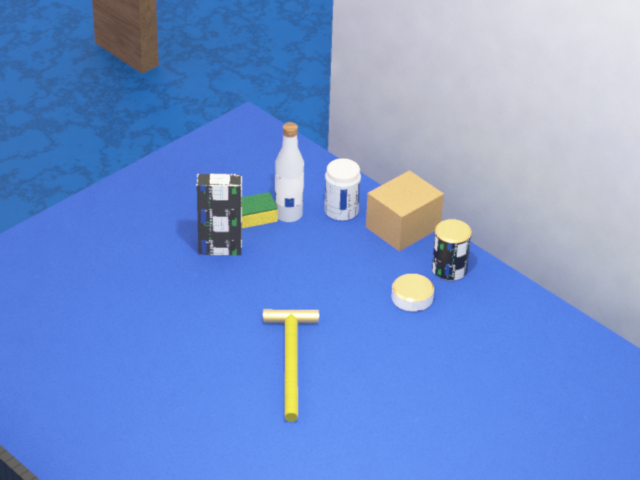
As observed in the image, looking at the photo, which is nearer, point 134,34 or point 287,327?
point 287,327

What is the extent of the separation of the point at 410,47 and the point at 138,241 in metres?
0.815

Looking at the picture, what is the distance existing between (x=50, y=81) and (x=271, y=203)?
6.644 feet

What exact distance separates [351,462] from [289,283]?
1.679ft

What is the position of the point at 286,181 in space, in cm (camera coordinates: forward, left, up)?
(372.9, 7.1, 12.3)

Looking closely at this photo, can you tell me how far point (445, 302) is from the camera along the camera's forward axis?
3.613m

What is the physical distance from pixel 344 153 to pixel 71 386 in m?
1.277

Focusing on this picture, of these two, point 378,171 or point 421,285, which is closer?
point 421,285

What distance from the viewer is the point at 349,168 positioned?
12.319 ft

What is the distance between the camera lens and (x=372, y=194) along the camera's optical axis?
3727mm

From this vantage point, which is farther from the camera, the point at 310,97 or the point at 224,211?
the point at 310,97

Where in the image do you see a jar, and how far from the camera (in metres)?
(342,189), 3.745 metres

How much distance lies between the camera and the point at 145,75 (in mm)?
5654

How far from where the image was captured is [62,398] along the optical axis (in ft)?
11.069

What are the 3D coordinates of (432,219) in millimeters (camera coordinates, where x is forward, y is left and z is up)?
(3756, -239, 44)

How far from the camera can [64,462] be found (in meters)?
3.248

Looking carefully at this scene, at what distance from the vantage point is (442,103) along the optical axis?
408.0 cm

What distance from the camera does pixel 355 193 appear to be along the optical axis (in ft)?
12.359
